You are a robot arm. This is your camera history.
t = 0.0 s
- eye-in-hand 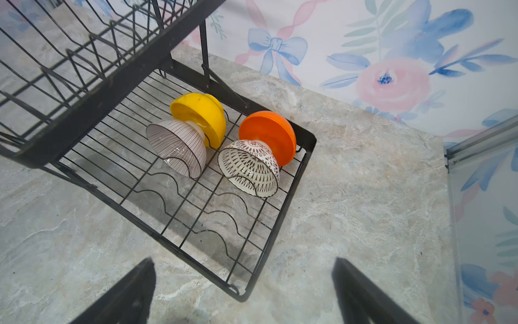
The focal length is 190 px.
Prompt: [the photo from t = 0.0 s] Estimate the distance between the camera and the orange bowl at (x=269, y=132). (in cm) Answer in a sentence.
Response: The orange bowl at (x=269, y=132) sits about 33.8cm away.

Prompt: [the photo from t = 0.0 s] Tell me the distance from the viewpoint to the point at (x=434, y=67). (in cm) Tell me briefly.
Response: 39.0cm from the camera.

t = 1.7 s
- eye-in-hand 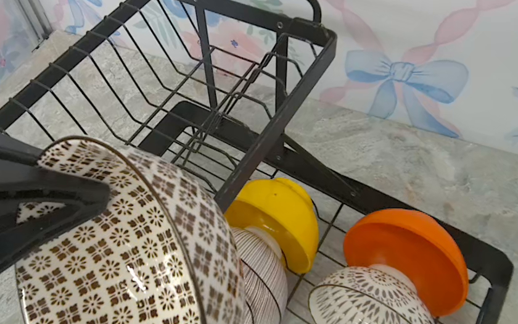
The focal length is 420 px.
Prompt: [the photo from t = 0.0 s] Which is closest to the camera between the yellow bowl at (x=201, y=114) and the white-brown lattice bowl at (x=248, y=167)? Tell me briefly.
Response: The yellow bowl, by the look of it.

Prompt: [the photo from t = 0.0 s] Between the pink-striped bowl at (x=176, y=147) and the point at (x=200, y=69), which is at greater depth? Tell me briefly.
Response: The point at (x=200, y=69).

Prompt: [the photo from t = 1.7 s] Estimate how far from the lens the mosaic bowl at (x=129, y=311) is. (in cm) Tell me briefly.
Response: 19.7cm.

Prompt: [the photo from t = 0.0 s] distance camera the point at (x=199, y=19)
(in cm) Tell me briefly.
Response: Around 19.2cm.

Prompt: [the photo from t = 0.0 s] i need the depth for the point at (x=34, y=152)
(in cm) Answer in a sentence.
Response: The camera is 11.0cm from the point at (x=34, y=152).

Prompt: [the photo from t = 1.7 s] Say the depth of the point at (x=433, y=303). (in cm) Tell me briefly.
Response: Somewhere near 42.5cm.

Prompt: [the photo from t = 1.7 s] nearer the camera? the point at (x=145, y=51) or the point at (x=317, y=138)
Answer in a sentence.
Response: Pretty sure it's the point at (x=317, y=138).

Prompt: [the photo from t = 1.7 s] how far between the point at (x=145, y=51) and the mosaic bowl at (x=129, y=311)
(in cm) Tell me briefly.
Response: Around 60.6cm.

